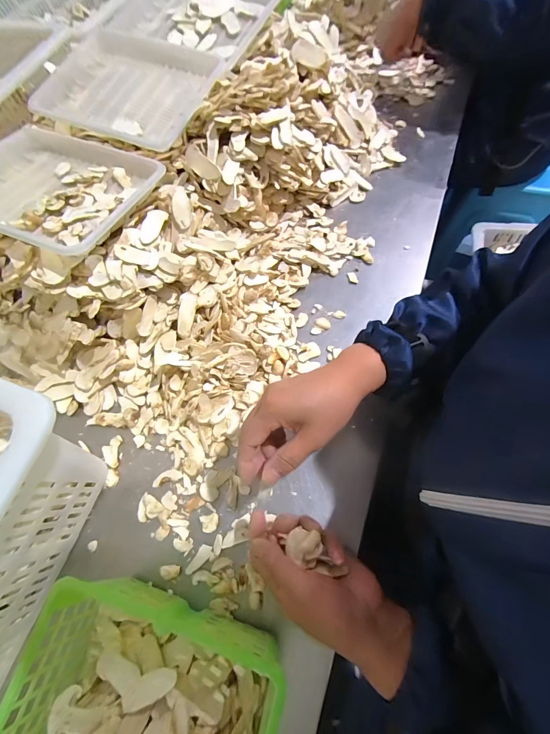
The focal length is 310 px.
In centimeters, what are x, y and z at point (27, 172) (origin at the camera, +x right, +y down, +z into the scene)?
(-36.9, -28.9, 46.6)

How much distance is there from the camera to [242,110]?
0.471 meters

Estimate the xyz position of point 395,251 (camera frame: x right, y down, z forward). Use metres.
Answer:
(0.197, -0.189, 0.511)

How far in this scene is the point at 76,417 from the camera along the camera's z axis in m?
0.452

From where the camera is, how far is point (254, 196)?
1.619 ft

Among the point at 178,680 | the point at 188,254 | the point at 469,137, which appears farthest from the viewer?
the point at 469,137

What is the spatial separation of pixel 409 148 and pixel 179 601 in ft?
2.649

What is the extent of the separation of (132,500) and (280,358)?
26.5 cm

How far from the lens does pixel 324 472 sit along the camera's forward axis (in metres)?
0.391

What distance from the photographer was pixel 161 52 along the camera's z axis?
50.5cm

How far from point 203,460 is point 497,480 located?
31.4 cm

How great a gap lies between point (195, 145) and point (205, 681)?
623 millimetres

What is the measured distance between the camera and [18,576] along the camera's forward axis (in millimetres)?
304

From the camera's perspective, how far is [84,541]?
379mm

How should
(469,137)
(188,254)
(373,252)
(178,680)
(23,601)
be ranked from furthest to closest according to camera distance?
(469,137), (373,252), (188,254), (23,601), (178,680)

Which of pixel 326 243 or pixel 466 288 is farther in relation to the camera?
pixel 326 243

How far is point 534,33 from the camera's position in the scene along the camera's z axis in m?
0.512

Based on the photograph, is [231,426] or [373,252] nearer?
[231,426]

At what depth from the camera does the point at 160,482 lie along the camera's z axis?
0.400 m

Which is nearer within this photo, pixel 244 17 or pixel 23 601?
pixel 23 601

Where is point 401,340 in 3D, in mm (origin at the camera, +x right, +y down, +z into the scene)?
(118, -25, 292)

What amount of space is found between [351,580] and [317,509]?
85 mm

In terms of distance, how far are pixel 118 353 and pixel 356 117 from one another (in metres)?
0.568
